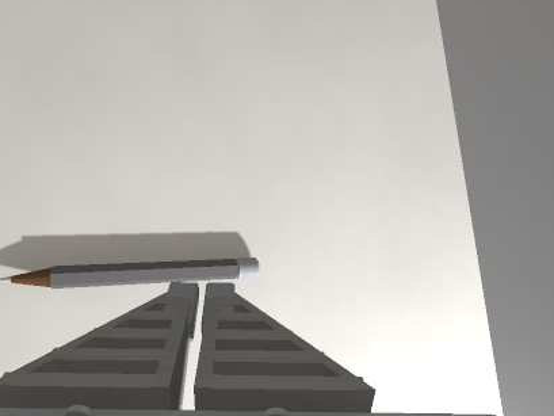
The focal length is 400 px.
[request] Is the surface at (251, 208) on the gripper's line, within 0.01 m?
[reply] No
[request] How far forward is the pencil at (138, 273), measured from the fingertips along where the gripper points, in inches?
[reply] Approximately 2.3 in
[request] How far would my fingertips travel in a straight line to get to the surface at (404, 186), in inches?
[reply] Approximately 6.4 in
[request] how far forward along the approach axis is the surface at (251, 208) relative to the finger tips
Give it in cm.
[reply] Approximately 9.3 cm
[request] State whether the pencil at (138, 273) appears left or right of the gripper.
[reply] Left
